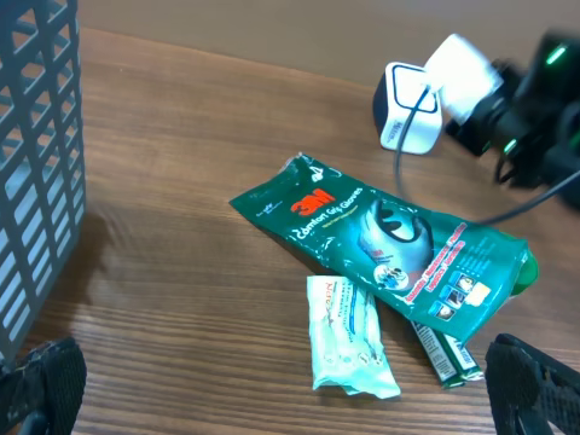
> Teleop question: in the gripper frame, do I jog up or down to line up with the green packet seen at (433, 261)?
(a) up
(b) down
(b)
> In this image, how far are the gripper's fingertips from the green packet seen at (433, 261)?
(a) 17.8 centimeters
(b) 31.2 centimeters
(b)
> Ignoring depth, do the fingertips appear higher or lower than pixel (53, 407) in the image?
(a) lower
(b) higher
(b)
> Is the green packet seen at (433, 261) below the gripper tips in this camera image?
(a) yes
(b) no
(b)
